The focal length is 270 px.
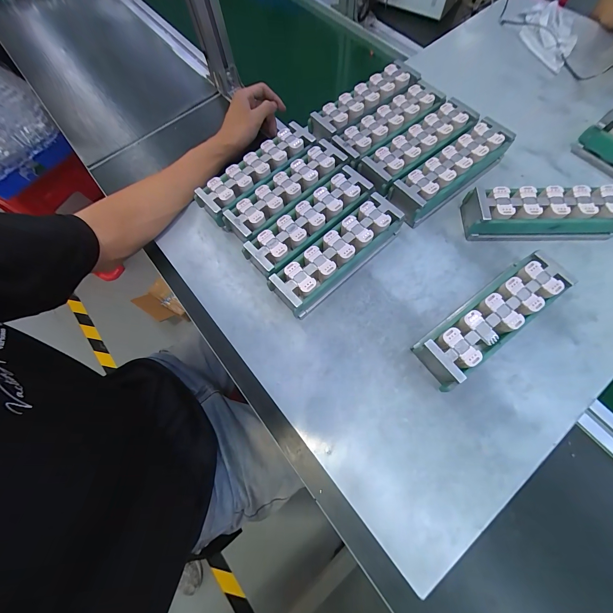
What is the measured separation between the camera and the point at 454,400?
0.31 m

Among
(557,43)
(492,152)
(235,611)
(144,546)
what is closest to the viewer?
(144,546)

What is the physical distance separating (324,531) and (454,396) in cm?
86.9

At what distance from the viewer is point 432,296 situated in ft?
1.17

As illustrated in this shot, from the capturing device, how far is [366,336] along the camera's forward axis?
34.6cm

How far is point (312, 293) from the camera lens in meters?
0.33

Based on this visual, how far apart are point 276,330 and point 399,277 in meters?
0.18

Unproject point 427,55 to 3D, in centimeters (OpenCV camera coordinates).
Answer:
(25.5, -52.8, 56.5)

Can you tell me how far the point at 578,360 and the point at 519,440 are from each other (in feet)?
0.41

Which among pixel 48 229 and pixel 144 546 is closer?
pixel 48 229

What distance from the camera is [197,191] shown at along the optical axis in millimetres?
385

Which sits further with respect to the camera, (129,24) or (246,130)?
(129,24)

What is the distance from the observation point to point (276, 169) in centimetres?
39.1

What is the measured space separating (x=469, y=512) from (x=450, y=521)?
0.02 m

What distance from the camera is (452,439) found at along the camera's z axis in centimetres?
30.2

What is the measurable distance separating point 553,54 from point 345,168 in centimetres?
52.6

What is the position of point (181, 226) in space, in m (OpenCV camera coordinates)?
(-0.196, -0.125, 0.422)

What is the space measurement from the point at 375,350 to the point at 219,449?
1.056ft

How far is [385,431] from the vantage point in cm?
30.9

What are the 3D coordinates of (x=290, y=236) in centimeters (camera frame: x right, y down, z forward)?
(-2.1, -9.1, 34.9)

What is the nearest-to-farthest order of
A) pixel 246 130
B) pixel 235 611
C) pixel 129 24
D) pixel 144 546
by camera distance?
pixel 144 546
pixel 246 130
pixel 129 24
pixel 235 611

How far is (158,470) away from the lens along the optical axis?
15.56 inches

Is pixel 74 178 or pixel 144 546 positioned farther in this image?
pixel 74 178
